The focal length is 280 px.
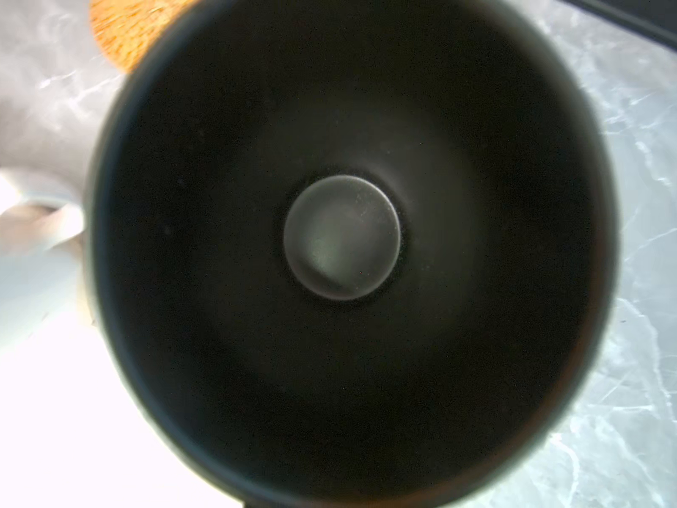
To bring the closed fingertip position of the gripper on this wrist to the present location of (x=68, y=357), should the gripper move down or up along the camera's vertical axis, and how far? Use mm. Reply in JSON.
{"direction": "down", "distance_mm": 21}

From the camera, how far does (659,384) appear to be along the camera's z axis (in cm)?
21.9

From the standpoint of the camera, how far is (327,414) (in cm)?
8.3

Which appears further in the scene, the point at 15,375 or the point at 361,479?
the point at 15,375

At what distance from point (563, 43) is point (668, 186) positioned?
0.131 m

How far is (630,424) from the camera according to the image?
0.216 meters

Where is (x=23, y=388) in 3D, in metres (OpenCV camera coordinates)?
(-0.222, 0.089, 0.196)

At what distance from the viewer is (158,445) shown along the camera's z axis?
0.652 feet

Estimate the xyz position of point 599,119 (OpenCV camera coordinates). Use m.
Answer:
(0.202, -0.098, 0.225)

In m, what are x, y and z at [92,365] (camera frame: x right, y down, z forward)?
(-0.175, 0.074, 0.199)

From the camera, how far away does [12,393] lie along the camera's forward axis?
0.196 m

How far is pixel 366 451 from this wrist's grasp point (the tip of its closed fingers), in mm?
25

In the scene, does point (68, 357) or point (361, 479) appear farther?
point (68, 357)

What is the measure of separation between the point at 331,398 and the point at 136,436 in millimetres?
187

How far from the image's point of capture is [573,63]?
22.6cm

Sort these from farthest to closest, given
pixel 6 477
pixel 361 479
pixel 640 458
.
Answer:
1. pixel 640 458
2. pixel 6 477
3. pixel 361 479

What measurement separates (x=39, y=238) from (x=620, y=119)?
0.400 metres

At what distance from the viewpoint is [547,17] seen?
0.745 ft

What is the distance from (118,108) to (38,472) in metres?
0.271

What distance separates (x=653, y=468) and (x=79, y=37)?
1.712 feet

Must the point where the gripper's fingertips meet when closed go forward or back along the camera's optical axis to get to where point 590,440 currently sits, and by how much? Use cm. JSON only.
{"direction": "forward", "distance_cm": 11.9}

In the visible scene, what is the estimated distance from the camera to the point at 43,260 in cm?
15.1

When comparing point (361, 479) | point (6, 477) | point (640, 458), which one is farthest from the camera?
point (640, 458)

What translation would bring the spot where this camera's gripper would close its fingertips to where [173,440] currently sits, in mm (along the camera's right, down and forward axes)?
(-29, -13, -39)

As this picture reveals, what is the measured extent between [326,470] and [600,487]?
0.865ft

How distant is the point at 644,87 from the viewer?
0.228 m

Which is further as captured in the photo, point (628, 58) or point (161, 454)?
point (628, 58)
